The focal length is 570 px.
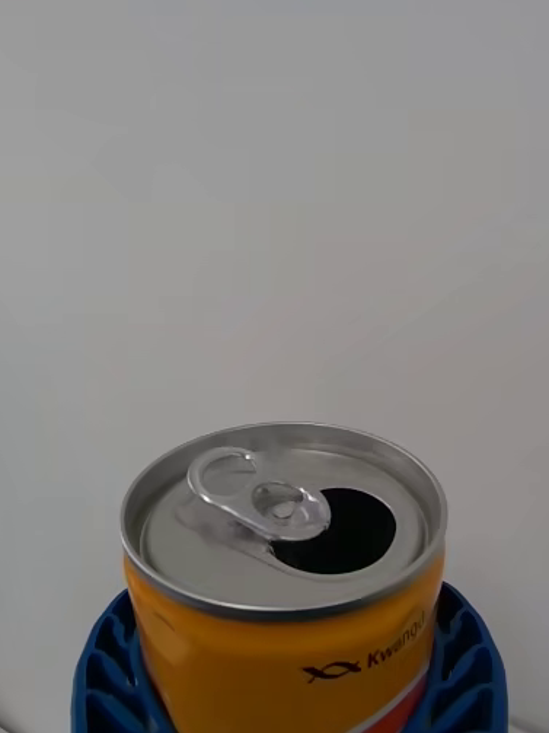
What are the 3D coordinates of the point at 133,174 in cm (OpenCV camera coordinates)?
(-5.5, -7.5, 22.7)

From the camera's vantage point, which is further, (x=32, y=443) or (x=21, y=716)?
(x=21, y=716)

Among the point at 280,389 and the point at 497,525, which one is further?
the point at 280,389

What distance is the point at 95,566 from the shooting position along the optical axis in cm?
34.8

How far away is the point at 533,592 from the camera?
17.9 centimetres

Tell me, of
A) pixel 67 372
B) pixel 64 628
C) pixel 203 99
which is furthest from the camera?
pixel 64 628

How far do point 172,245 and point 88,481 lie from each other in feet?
0.52

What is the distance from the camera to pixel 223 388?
23.4 cm

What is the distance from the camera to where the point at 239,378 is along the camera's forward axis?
0.744 ft

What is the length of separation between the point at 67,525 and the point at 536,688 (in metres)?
0.27

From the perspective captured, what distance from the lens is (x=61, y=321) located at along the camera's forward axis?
285mm

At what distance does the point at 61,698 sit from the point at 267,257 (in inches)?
17.12

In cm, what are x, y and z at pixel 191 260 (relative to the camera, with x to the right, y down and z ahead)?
(-3.2, -4.1, 22.2)

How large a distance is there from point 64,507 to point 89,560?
3.6cm

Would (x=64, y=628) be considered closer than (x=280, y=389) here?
No

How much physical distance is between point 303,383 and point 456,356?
0.06 meters

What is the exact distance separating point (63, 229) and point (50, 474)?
15.5cm

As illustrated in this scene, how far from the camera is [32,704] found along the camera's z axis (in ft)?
1.63

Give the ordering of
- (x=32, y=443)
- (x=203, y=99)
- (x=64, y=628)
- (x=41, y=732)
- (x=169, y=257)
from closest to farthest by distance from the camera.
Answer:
(x=203, y=99) → (x=169, y=257) → (x=32, y=443) → (x=64, y=628) → (x=41, y=732)

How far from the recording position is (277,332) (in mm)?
209

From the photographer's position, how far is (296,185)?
188 mm

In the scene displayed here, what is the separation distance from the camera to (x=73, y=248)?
262 mm

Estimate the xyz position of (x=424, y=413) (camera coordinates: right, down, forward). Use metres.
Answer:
(0.049, 0.015, 0.184)
